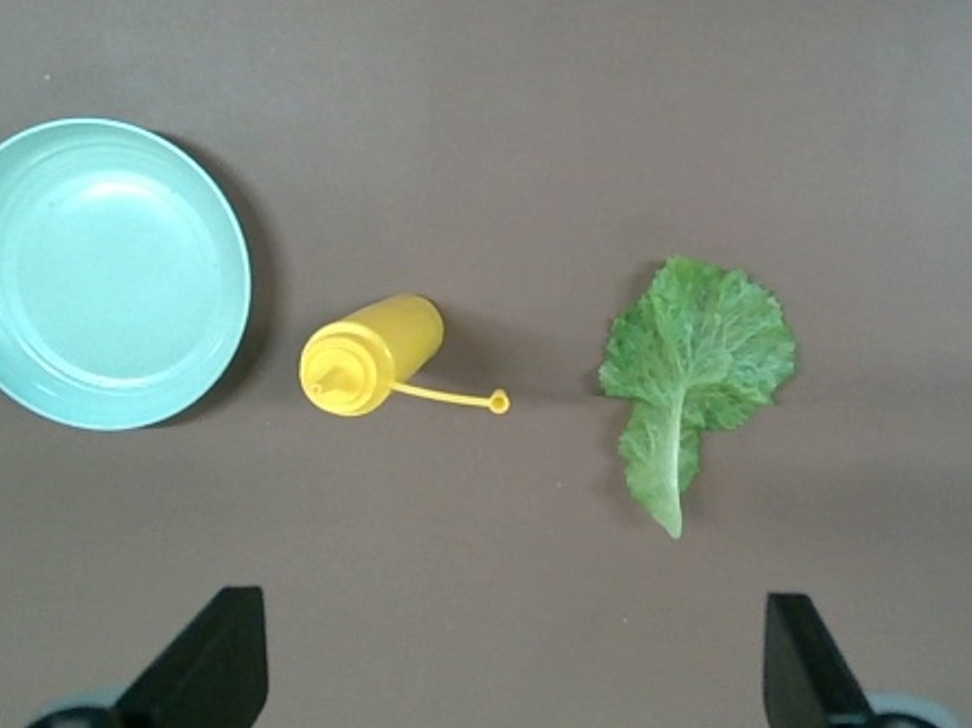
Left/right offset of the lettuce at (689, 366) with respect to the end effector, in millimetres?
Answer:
The arm's lateral step to align the jaws with the lettuce at (689, 366) is 83 millimetres to the right.
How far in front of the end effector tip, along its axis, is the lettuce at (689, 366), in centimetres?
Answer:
To be level with the lettuce at (689, 366), the gripper must still advance 37.2 centimetres.
